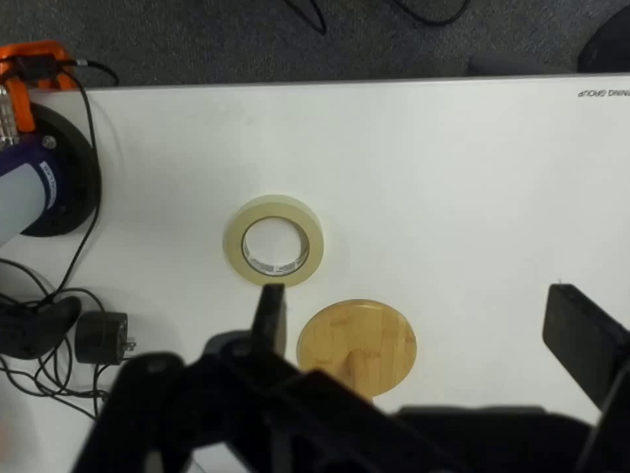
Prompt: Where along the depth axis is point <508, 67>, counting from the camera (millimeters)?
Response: That's 1204 mm.

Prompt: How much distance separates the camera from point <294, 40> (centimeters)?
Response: Depth: 123 cm.

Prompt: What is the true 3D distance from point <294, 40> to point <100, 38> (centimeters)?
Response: I get 49 cm.

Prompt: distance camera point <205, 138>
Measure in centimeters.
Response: 54 cm, roughly.

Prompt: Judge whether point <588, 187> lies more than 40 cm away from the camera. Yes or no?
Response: yes

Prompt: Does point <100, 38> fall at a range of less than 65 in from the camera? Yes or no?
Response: yes

